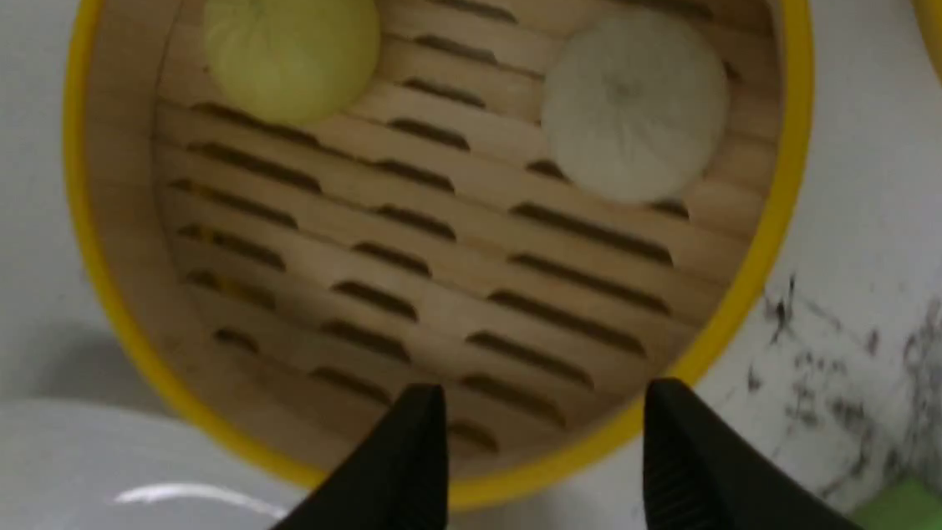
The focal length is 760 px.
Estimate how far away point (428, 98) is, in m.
0.257
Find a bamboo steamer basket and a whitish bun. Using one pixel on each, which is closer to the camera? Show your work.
Bamboo steamer basket: at (782, 180), depth ≈ 20.0 cm
Whitish bun: at (635, 106), depth ≈ 22.4 cm
Comparison: 20.0 < 22.4
Answer: bamboo steamer basket
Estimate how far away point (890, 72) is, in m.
0.248
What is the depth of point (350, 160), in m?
0.262
